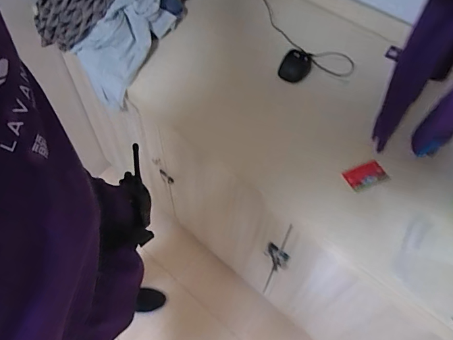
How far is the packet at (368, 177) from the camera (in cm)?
75.7
